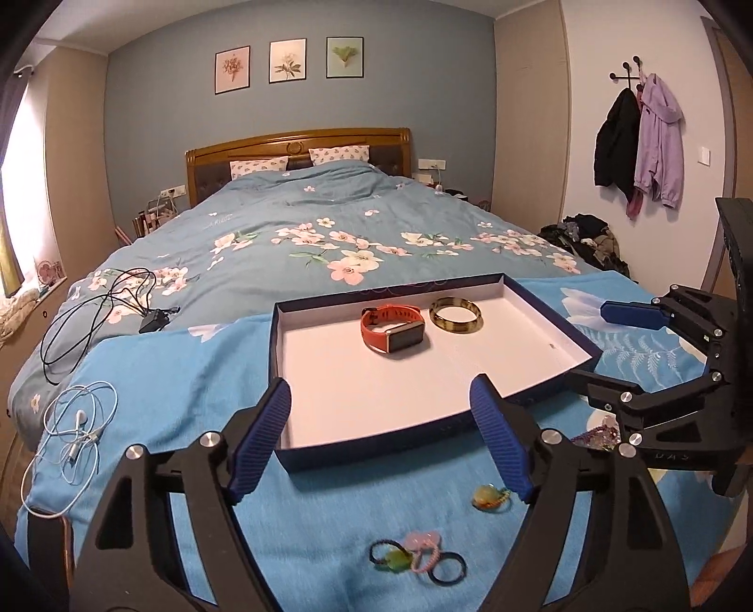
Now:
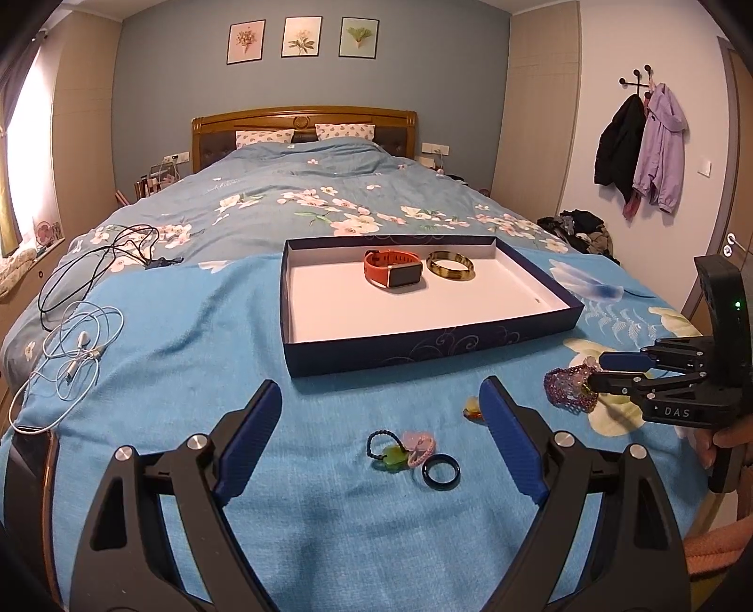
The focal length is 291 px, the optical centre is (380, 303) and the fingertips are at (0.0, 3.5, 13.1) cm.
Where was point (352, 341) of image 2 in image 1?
[347, 443]
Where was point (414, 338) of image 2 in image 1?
[418, 429]
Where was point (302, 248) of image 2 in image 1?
[293, 310]
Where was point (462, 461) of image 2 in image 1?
[469, 554]
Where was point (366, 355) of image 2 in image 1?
[365, 450]
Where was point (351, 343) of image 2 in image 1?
[346, 444]
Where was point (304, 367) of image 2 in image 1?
[301, 463]
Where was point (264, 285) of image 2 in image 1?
[255, 357]
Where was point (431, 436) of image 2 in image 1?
[437, 536]
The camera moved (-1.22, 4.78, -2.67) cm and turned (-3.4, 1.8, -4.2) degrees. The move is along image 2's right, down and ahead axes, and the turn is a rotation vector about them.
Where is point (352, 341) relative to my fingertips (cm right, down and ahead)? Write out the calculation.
Match in image 1: (347, 443)
Lens distortion: too large to triangulate
Depth: about 19.2 cm
Right of the camera = (x - centre x) * depth / focal length = (352 - 380) * 19.2 / 291 = -1.8 cm
Down from the camera = (y - centre y) * depth / focal length = (341 - 303) * 19.2 / 291 = 2.5 cm
Offset = (right, down, depth) - fingertips = (-1.8, 2.5, 19.2) - (0.0, 3.5, 13.1) = (-1.8, -1.0, 6.1) cm
If I closed now, would that point be between the fingertips? no
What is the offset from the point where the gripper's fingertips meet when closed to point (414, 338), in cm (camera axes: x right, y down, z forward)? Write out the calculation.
Match in image 1: (418, 429)
Lens distortion: too large to triangulate
Depth: about 20.6 cm
Right of the camera = (x - centre x) * depth / focal length = (414 - 380) * 20.6 / 291 = 2.4 cm
Down from the camera = (y - centre y) * depth / focal length = (338 - 303) * 20.6 / 291 = 2.5 cm
Offset = (right, down, depth) - fingertips = (2.4, 2.5, 20.6) - (0.0, 3.5, 13.1) = (2.4, -1.0, 7.5) cm
If I closed now, would that point be between the fingertips? no
